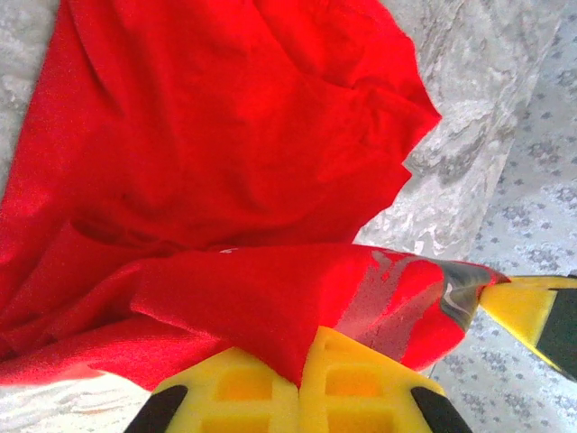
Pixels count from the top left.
Is the point at (501, 109) nearer than 0.58 m to the camera or not?
Answer: yes
Is the point at (533, 212) nearer than 0.26 m to the camera or not?
Answer: no
Is the point at (12, 293) nearer than 0.071 m to the camera or not?
Answer: no
Is the point at (295, 219) nearer than 0.4 m to the camera or not?
Answer: yes
Is the point at (59, 327) nearer than 0.09 m to the camera or not?
Answer: no
Is the point at (435, 113) nearer than 0.16 m to the camera or not?
Answer: no
What is the Euclidean distance between the point at (12, 293) and the point at (295, 219) in meters? Reply in plain English.
Answer: About 0.153 m apart.
